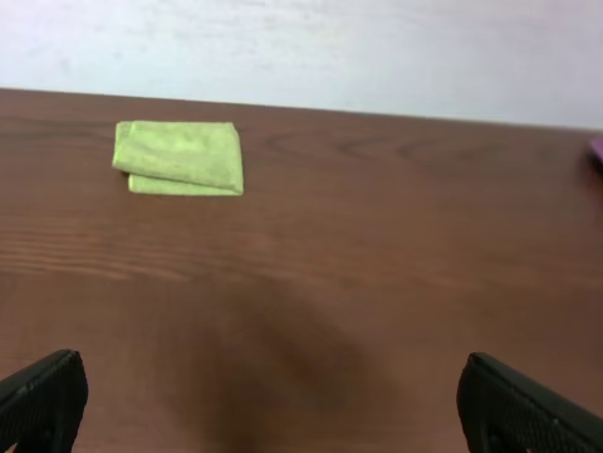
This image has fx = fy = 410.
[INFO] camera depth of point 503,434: 8.3 centimeters.
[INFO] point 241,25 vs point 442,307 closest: Point 442,307.
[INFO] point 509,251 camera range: 52.6 centimeters.
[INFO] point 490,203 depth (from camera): 58.4 centimeters.
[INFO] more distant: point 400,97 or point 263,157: Point 400,97.
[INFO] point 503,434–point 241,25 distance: 64.4 centimeters.
